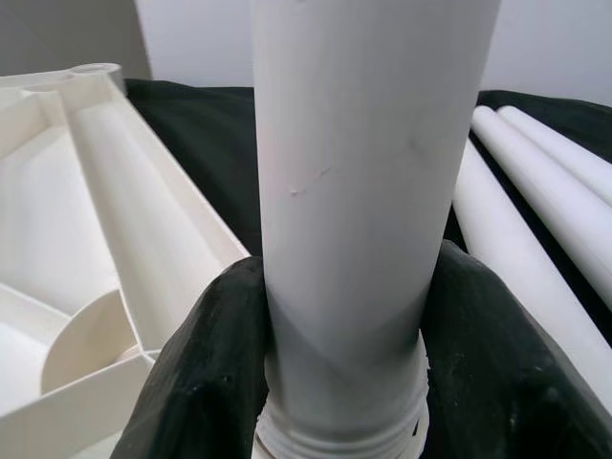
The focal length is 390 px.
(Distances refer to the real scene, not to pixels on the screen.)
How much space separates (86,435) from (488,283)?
0.115 meters

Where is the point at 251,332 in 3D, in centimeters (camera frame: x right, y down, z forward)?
(-0.9, 1.8, 6.5)

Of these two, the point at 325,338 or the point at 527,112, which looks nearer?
the point at 325,338

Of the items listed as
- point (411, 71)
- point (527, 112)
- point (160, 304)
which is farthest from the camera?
point (527, 112)

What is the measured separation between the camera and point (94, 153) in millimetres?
292

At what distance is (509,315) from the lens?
0.062 m

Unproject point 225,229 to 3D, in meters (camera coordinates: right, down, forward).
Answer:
(-0.037, 0.002, 0.180)

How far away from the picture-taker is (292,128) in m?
0.060

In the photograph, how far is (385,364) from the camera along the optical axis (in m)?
0.079

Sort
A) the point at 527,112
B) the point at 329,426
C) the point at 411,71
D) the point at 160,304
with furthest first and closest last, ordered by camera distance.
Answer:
the point at 527,112 → the point at 160,304 → the point at 329,426 → the point at 411,71

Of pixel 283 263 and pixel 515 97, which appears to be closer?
pixel 283 263

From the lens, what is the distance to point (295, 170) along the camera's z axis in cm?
6.2

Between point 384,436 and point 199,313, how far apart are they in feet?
0.167

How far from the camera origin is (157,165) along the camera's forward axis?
10.64 inches

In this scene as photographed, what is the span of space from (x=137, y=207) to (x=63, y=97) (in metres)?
0.245

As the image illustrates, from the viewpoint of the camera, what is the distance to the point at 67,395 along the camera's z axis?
10.8cm

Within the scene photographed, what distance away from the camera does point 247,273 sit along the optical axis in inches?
2.96

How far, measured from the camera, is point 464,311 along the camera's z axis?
66mm

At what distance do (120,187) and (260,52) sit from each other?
0.217 meters

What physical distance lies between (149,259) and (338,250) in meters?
0.148

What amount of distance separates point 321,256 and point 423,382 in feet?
0.150

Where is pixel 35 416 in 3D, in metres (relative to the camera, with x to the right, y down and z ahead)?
(-0.073, 0.052, 0.104)
